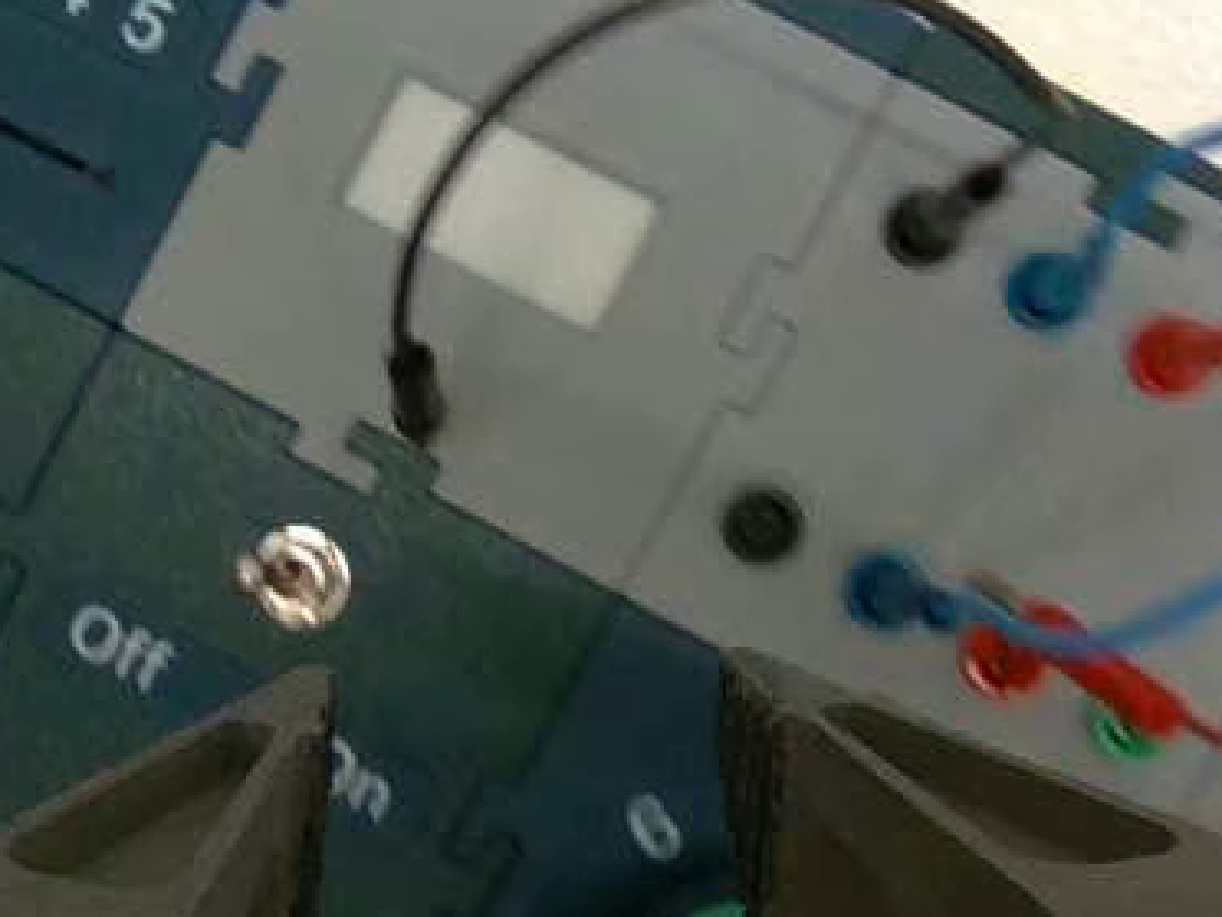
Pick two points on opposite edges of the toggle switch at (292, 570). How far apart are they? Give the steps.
Actual size ~ 1.9 cm
Edge pixels: (260, 538), (339, 617)
Apparent size = sqrt((339 - 260)**2 + (617 - 538)**2) = 112 px
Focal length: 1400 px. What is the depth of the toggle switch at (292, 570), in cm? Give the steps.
Distance = focal length * actual size / apparent size = 1400 * 1.9 / 112 = 23.8 cm
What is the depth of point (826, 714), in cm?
12.0
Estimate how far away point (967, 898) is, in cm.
8.9
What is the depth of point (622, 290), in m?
0.240
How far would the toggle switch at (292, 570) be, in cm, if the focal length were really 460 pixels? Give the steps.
Distance = focal length * actual size / apparent size = 460 * 1.9 / 112 = 7.8 cm
